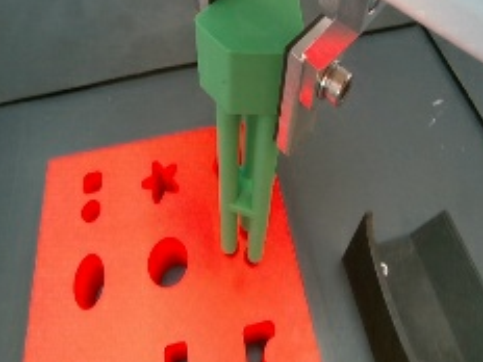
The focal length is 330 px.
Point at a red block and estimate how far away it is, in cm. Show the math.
Location: (103, 321)
Opposite edges: (34, 277), (300, 277)
Span in the image = 300 - 34 = 266 px
Physical span ~ 23.3 cm
Depth = focal length * physical span / span in the image = 330 * 23.3 / 266 = 28.9 cm
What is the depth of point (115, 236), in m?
0.301
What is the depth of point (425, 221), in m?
0.361
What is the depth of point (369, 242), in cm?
28.1
